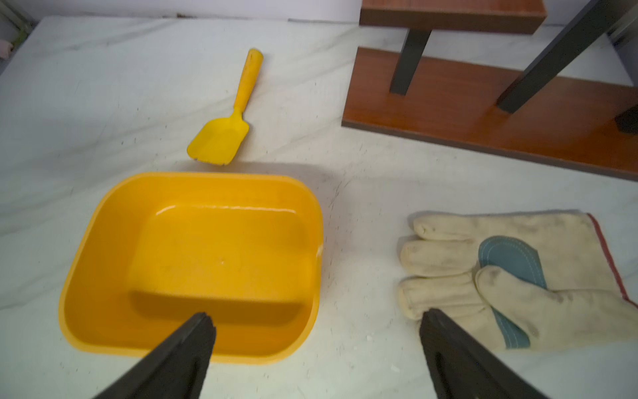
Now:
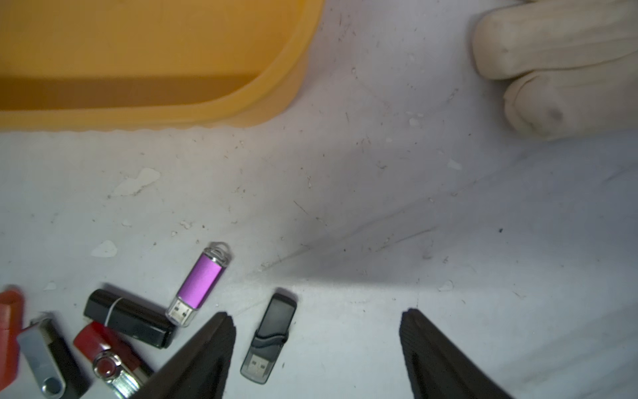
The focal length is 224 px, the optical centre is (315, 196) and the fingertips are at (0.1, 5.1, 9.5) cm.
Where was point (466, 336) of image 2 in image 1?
out of view
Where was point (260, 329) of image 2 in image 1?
out of view
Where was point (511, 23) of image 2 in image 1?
[414, 288]
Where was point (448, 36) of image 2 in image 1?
[384, 288]
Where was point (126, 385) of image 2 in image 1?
out of view
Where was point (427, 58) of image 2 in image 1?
[374, 300]
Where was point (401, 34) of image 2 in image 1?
[360, 285]
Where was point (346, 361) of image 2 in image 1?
out of view
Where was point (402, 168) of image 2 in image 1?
[364, 368]
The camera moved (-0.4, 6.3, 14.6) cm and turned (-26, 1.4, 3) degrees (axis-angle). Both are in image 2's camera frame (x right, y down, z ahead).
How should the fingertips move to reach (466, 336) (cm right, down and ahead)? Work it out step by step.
Match in image 1: out of view, so can't triangulate
Estimated depth ≈ 14.7 cm
Right of the camera ≈ 10.0 cm
Down from the camera ≈ 8.6 cm
Offset = (right, down, depth) - fingertips = (10.0, 8.6, 14.7) - (0.1, 5.1, 9.5) = (9.9, 3.5, 5.2) cm
Is that point where the fingertips would close? no
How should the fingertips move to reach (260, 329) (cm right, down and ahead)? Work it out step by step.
Match in image 1: out of view, so can't triangulate
Estimated depth ≈ 14.5 cm
Right of the camera ≈ -3.5 cm
Down from the camera ≈ 8.1 cm
Offset = (right, down, depth) - fingertips = (-3.5, 8.1, 14.5) - (0.1, 5.1, 9.5) = (-3.6, 3.0, 5.0) cm
Is that point where the fingertips would close? no
